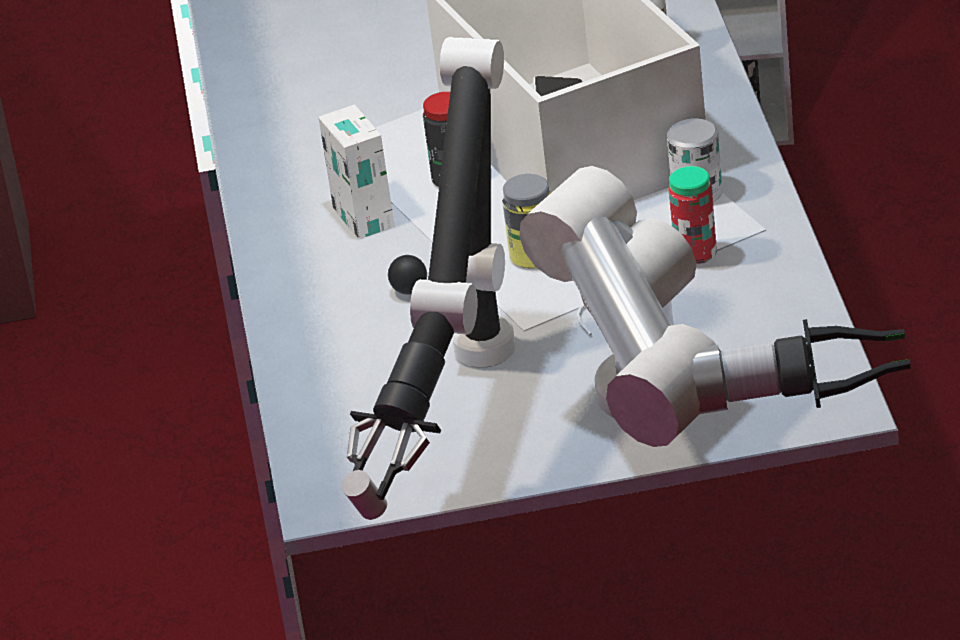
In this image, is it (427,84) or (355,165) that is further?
(427,84)

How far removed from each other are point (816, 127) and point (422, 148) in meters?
1.71

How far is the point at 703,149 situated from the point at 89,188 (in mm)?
2198

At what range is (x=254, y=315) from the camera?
4.86 metres

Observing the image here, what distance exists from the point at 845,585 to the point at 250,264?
1.24 metres

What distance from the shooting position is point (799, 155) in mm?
6623

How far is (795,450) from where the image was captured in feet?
14.72

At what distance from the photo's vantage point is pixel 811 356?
14.008 feet

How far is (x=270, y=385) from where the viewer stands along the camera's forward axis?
472.0 cm

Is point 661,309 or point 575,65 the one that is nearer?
point 661,309

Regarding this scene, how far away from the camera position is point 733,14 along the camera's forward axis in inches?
262.42

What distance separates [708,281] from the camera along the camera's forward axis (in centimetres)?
480.7

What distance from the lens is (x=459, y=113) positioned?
4499 millimetres

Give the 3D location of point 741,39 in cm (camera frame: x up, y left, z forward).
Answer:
(54.1, -50.5, 658.8)

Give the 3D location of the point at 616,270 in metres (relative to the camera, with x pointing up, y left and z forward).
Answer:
(0.064, -0.175, 4.387)

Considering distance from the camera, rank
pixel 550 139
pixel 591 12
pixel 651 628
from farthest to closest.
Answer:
pixel 651 628
pixel 591 12
pixel 550 139

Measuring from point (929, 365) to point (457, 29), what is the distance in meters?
1.40
